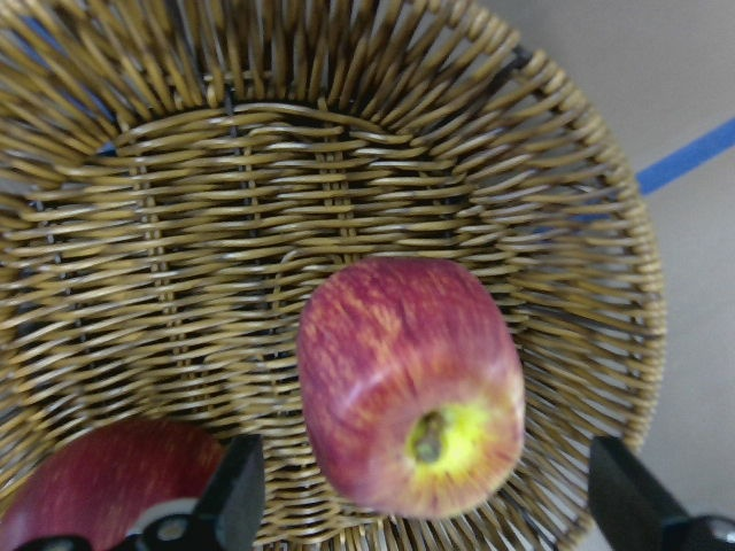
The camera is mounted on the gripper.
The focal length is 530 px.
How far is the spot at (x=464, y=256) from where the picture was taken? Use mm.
190 mm

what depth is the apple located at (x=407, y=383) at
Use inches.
4.9 in

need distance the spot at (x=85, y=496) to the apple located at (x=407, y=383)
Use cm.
9.5 cm

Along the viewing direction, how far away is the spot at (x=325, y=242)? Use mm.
181 mm

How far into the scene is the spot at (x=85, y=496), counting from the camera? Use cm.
14.5 cm

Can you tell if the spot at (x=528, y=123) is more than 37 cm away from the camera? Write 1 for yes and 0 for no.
0

